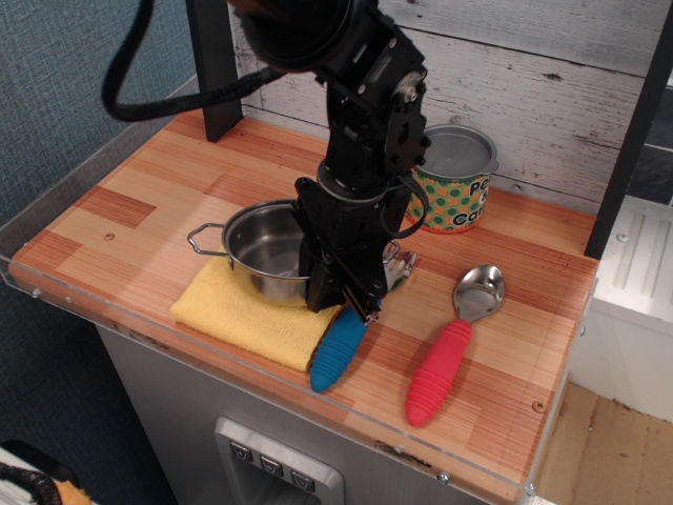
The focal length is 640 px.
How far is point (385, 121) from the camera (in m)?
0.334
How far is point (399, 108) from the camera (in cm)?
29.4
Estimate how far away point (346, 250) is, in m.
0.376
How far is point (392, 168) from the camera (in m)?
0.331
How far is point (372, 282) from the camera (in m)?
0.364
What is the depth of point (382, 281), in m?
0.365
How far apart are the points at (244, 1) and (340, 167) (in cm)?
13.9
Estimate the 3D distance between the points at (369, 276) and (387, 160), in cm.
7.5
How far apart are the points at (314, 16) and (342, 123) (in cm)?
10.8
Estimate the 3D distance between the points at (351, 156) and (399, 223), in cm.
7.0
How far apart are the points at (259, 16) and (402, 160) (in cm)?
13.0
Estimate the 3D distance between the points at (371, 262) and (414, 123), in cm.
9.2
